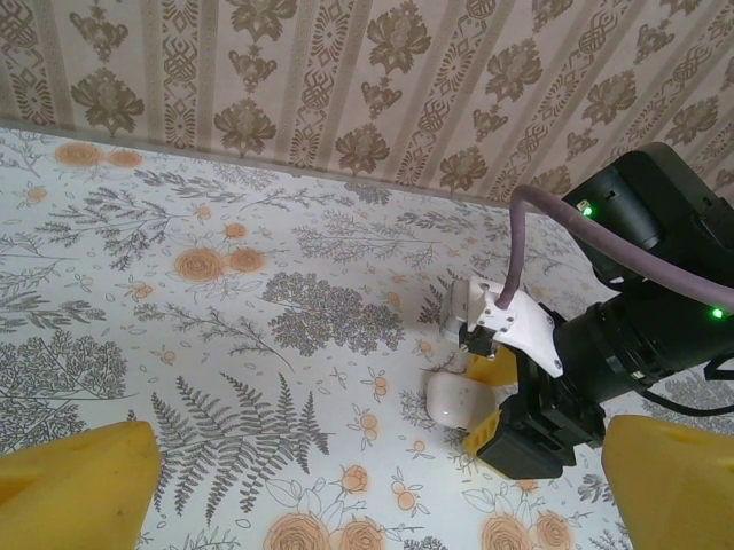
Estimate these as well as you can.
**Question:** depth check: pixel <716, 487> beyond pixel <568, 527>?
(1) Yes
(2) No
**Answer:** (2) No

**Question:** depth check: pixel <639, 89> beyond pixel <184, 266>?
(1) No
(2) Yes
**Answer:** (2) Yes

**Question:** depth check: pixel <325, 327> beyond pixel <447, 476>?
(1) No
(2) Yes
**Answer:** (2) Yes

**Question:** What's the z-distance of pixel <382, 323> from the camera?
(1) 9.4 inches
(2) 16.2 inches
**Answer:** (2) 16.2 inches

